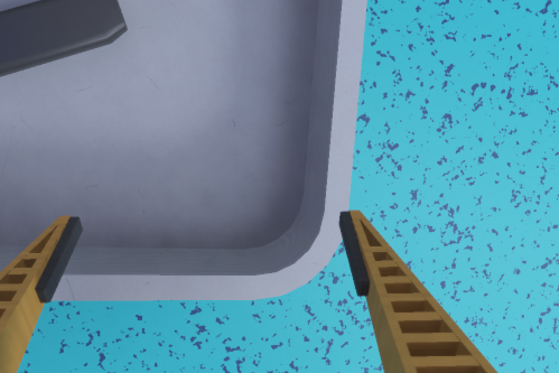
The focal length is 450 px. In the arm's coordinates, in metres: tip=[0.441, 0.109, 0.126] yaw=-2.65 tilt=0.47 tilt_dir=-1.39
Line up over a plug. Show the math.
Plug: at (34, 34)
Where the gripper would land: (203, 191)
Gap right in the image: about -0.046 m
Gap up in the image: about 0.050 m
Image right, in the arm's axes = (cos(yaw), sin(yaw)) = (cos(-2.65), sin(-2.65)) = (-0.882, -0.472)
Image up, in the arm's axes = (-sin(yaw), cos(yaw)) = (0.472, -0.882)
Move = gap right * image right + gap up * image up = -0.046 * (-0.882, -0.472) + 0.050 * (0.472, -0.882) = (0.064, -0.022) m
New position = tip + move = (0.441, 0.109) + (0.064, -0.022) = (0.505, 0.087) m
Distance to move = sqrt(0.064^2 + (-0.022)^2) = 0.068 m
Already lined up (within 0.02 m)? 0.068 >= 0.02, so no
